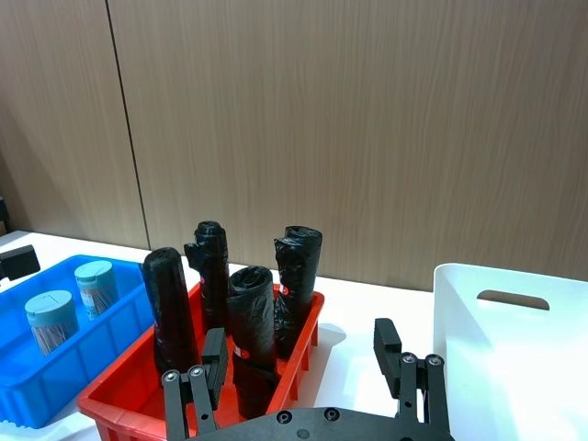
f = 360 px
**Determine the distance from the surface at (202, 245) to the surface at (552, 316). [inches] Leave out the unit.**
17.0

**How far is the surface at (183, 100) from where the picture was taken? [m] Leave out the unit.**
0.623

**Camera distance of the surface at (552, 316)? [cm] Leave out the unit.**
43.0

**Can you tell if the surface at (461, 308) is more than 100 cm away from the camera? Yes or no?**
no

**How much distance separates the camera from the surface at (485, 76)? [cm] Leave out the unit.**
47.5

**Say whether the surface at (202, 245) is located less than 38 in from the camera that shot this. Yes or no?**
yes

